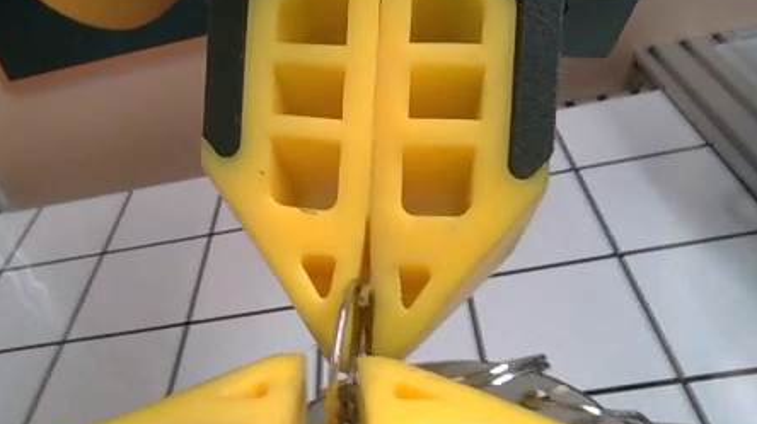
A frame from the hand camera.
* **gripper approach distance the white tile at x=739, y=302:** 23.8cm
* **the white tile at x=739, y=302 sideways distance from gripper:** 23.9cm right
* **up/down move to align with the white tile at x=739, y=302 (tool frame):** 18.2cm down
